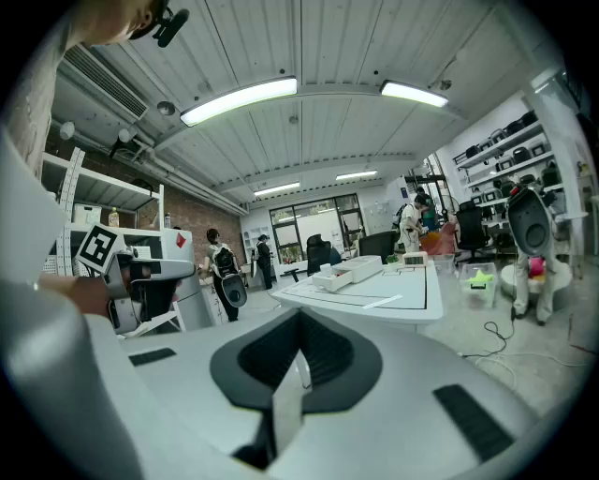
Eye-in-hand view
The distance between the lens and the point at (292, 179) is 3.86 m.
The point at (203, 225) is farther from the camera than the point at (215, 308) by 0.95 m.
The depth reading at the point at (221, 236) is 3.55 m.
